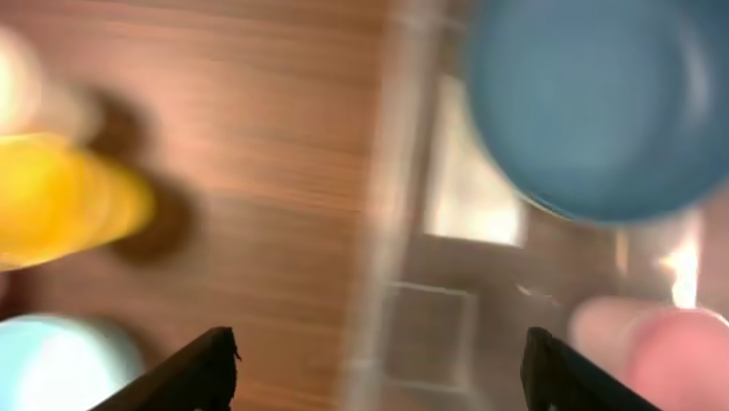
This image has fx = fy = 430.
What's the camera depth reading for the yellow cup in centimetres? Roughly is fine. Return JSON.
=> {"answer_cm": 23}
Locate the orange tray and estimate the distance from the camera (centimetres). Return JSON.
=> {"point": null, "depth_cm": null}
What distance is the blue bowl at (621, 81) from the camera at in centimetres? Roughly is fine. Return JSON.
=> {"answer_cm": 33}
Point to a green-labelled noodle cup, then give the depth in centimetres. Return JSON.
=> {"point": null, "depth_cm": null}
